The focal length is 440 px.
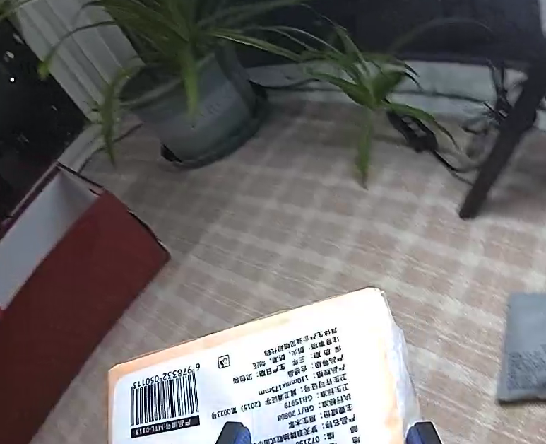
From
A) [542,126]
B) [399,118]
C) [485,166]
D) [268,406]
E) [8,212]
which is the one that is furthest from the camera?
[8,212]

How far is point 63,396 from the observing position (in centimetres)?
36.7

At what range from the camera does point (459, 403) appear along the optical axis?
215 mm

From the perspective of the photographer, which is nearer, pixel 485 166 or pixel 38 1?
pixel 485 166

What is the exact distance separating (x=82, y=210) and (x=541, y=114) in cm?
52.1

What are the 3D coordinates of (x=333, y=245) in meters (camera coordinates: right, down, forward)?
(0.047, 0.018, 0.338)

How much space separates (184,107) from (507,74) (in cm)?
32.6

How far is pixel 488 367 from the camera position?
0.221m

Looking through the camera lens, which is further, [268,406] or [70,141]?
[70,141]

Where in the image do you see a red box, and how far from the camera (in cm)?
[42,325], 34.3 cm

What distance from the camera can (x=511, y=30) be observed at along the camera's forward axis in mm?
336

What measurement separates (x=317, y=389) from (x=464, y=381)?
15.0cm

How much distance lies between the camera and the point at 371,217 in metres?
0.339

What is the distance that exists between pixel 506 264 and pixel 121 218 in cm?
31.1

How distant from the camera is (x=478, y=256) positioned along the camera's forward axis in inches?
10.79

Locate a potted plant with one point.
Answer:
(198,113)

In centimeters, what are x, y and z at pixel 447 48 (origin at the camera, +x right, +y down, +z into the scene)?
(16.9, -18.7, 40.0)

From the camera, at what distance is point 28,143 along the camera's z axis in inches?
27.73

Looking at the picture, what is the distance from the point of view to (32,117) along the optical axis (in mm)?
701
